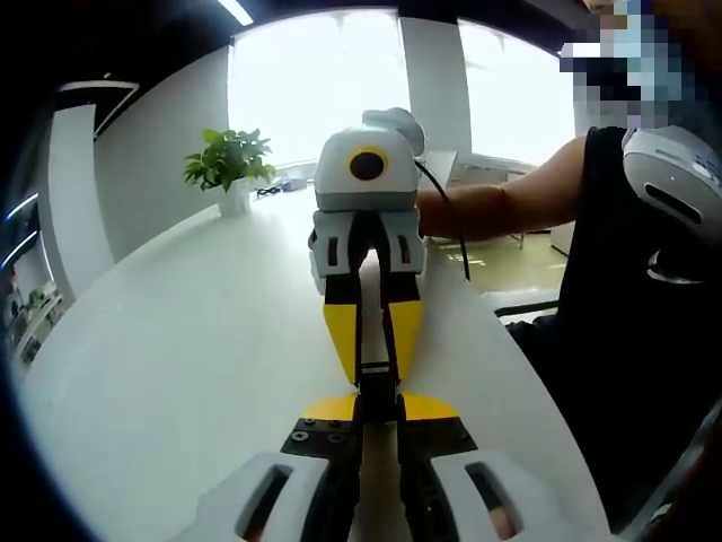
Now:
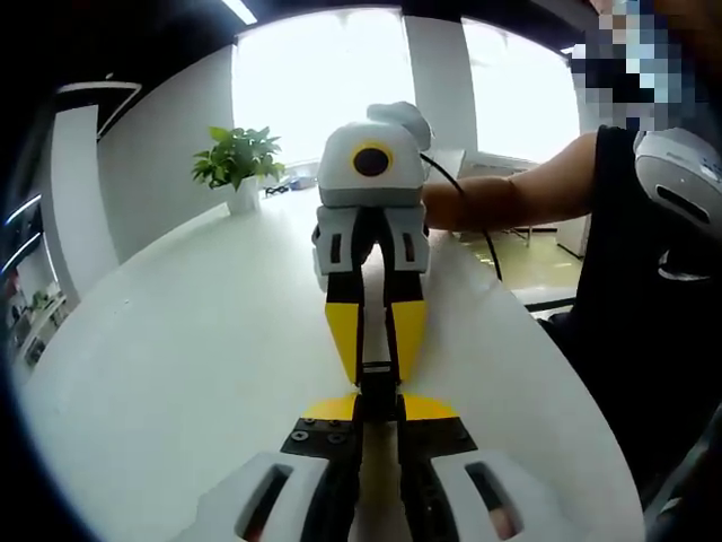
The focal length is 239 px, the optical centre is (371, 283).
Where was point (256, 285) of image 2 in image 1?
[236, 286]
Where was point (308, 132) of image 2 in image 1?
[302, 134]
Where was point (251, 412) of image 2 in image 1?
[218, 405]
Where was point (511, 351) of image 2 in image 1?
[476, 355]
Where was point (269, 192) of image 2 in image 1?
[260, 193]
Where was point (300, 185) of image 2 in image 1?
[291, 187]
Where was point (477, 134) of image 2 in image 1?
[471, 136]
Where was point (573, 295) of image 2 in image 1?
[557, 297]
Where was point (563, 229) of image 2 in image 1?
[557, 231]
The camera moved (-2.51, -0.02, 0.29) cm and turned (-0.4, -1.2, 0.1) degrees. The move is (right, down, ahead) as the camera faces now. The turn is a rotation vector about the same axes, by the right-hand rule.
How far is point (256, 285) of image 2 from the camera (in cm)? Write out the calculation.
In image 1: (236, 286)
Lens distortion: too large to triangulate
Depth by eye ≈ 27.0 cm
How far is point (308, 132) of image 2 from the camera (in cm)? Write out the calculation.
In image 1: (302, 134)
Lens distortion: too large to triangulate
Depth by eye ≈ 182.2 cm
